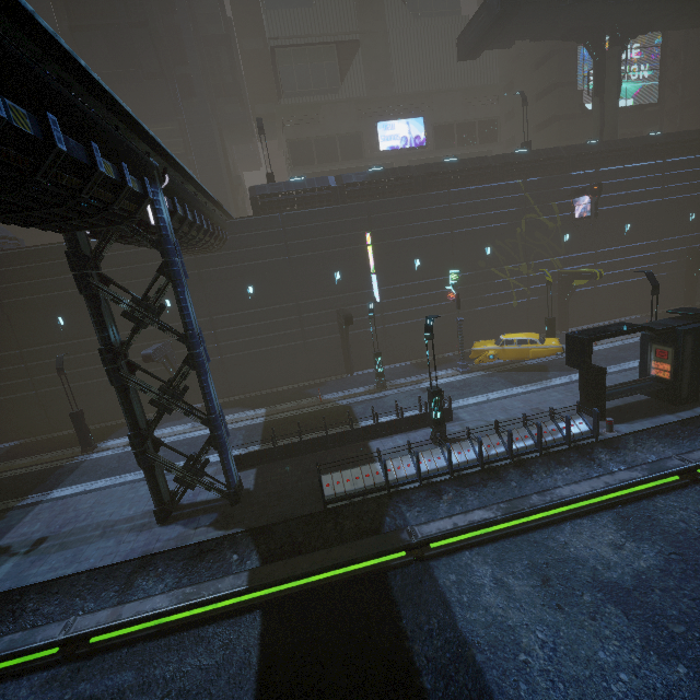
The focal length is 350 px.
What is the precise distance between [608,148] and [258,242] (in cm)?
2759

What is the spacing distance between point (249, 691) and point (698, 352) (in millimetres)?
19582

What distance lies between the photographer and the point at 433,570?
10430 millimetres

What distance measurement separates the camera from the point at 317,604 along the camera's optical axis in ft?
32.7

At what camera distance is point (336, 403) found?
21.3 meters

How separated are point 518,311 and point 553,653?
24.3m

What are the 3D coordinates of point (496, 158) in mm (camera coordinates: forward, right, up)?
(26125, 10899, 14328)

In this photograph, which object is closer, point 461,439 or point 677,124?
point 461,439

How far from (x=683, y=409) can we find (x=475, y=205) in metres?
17.6

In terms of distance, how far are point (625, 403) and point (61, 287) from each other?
32003 mm

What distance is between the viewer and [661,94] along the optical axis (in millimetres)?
37969

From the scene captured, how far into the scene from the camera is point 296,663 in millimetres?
8539

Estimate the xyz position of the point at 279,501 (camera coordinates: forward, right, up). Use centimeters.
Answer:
(1297, -261, -561)

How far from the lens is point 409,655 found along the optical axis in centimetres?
832

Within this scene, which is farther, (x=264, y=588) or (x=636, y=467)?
(x=636, y=467)

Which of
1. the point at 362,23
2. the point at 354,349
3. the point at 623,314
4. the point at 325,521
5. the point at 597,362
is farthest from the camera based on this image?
the point at 362,23

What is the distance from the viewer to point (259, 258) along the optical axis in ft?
78.0

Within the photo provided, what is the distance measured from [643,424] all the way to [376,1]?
43956mm

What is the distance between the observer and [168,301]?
76.9 feet

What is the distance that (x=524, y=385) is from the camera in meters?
19.5

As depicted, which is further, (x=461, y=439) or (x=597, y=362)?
(x=597, y=362)

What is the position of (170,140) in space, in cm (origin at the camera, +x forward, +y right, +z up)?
(3403, -1749, 2037)

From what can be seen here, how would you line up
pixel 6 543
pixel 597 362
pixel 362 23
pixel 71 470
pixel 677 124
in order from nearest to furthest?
pixel 6 543 → pixel 71 470 → pixel 597 362 → pixel 362 23 → pixel 677 124
